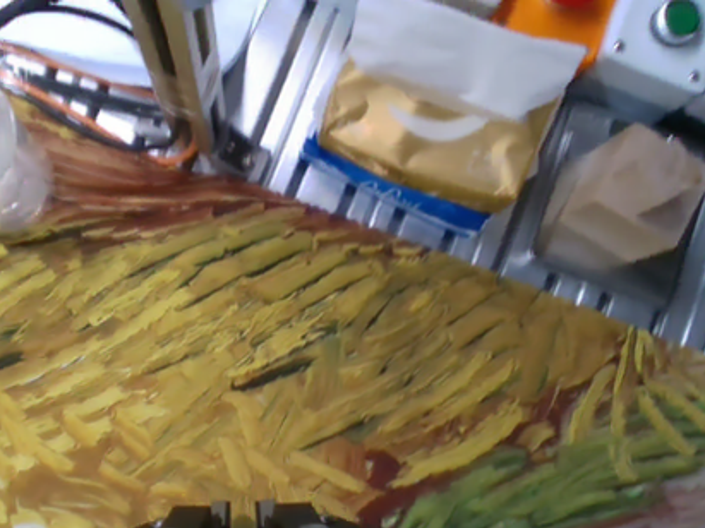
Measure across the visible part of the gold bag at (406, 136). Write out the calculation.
Physical span ≈ 13.1 cm
Endpoints: (324, 121), (531, 159)
Apparent span = sqrt((531 - 324)^2 + (159 - 121)^2) = 210 px
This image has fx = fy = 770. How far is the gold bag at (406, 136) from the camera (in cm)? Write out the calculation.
Depth = focal length * physical span / apparent span = 770 * 13.1 / 210 = 48.0 cm
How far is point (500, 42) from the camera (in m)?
0.429
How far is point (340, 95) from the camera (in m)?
0.496
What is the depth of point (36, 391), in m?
0.548
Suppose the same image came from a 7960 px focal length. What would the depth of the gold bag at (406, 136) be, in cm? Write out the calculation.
Depth = focal length * physical span / apparent span = 7960 * 13.1 / 210 = 496.6 cm
